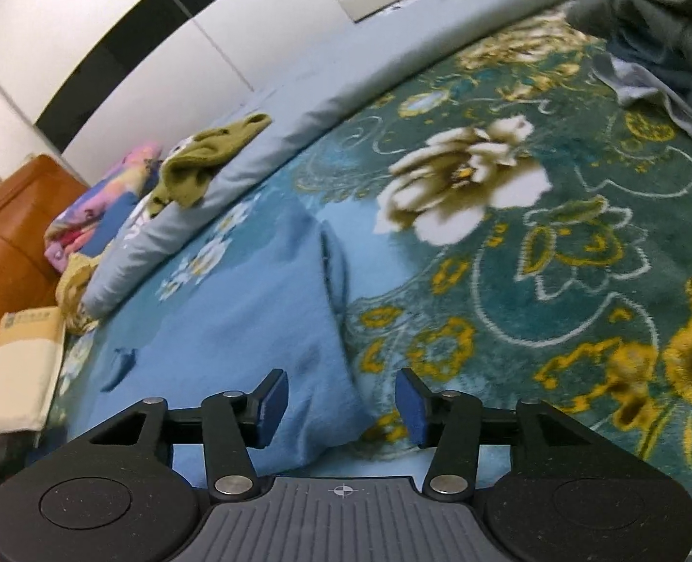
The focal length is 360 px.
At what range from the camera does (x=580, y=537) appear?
1.42 inches

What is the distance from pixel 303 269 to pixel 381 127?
271 mm

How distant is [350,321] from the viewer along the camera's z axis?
236 millimetres

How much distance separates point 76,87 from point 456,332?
220.9 centimetres

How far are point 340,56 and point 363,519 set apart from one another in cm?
88.0

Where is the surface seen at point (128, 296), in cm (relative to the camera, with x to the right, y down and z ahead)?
(-43.6, 2.7, 63.7)

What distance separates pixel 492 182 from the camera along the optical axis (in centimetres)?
24.3

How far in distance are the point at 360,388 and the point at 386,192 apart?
184 millimetres

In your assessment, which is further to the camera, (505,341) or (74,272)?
(74,272)

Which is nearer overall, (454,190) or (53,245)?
(454,190)

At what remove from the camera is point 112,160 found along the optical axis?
165.2 cm

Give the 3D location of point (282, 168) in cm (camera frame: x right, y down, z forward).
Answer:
(-9.7, -17.5, 54.2)

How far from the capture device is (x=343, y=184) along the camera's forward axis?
0.384m

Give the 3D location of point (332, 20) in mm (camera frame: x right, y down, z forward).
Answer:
(-65, -1337, 1507)

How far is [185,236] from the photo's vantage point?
58.9cm

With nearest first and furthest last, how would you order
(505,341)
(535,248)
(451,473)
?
(451,473)
(505,341)
(535,248)

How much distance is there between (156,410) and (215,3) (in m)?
1.984

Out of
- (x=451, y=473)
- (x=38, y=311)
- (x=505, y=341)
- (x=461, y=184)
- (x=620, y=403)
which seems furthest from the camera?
(x=38, y=311)

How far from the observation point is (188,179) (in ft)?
1.832

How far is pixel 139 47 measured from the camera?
1352 millimetres

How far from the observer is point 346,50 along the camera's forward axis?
0.757m

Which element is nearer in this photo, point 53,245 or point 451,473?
point 451,473

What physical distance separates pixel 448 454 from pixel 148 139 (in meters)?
2.084
